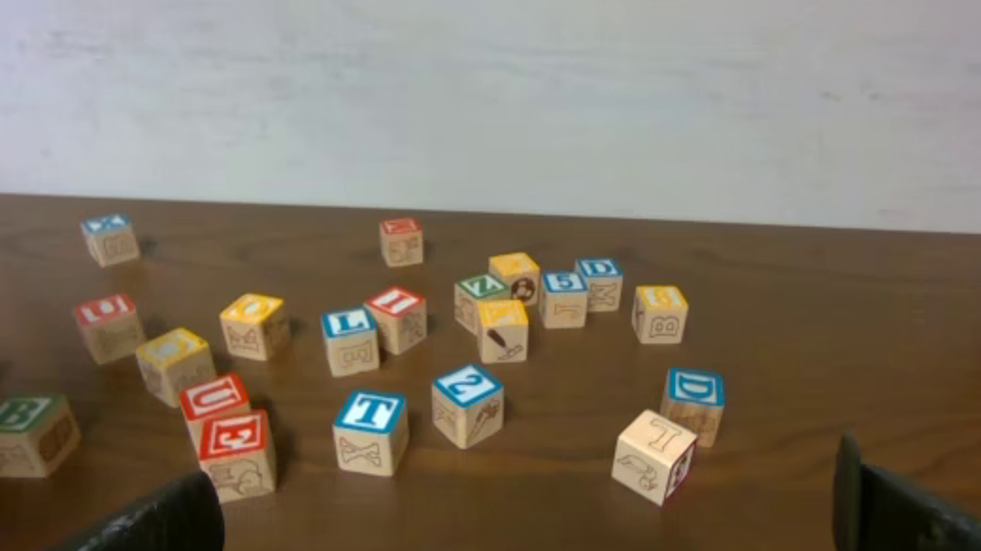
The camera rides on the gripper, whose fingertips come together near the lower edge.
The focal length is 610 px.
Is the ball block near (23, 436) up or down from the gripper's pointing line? You'd move down.
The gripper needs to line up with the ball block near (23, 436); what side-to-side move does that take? Close to 24.1 cm left.
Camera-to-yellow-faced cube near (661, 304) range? It's about 42.4 cm away.
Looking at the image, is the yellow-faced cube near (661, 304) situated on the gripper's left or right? Right, judging by the image.
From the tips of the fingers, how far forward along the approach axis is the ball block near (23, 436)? Approx. 16.5 cm.
